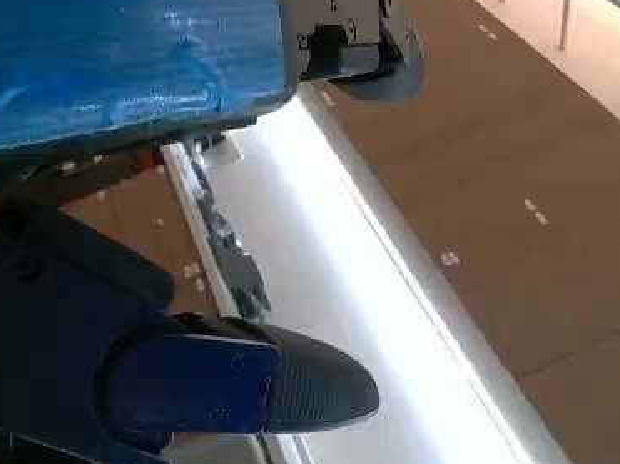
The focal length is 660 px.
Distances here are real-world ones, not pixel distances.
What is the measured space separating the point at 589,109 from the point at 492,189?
1.695ft

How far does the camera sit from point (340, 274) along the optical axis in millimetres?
2579

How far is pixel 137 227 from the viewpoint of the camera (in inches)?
97.75

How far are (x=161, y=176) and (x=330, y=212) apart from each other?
717mm

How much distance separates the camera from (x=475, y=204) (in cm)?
230.2

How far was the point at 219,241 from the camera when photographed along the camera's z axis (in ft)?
8.750

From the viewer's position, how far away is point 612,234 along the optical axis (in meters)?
2.115

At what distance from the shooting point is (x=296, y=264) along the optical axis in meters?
2.641

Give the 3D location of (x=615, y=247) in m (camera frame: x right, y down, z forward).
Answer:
(0.965, 0.050, 2.084)

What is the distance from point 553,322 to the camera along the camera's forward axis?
1.993m

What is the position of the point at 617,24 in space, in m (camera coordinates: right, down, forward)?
(1.482, -1.004, 3.159)

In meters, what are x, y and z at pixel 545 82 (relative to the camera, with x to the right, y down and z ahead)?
(0.921, -0.586, 2.569)

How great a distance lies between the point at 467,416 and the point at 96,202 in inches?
63.27

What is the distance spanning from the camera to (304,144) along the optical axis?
3.071 m

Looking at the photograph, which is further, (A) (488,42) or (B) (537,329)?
(A) (488,42)

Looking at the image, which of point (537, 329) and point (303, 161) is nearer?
point (537, 329)

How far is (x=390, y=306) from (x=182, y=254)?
0.785 metres

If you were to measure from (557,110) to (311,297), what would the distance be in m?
1.167

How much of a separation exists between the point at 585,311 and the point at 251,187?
1.529 m

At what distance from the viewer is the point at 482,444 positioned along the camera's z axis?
6.776ft
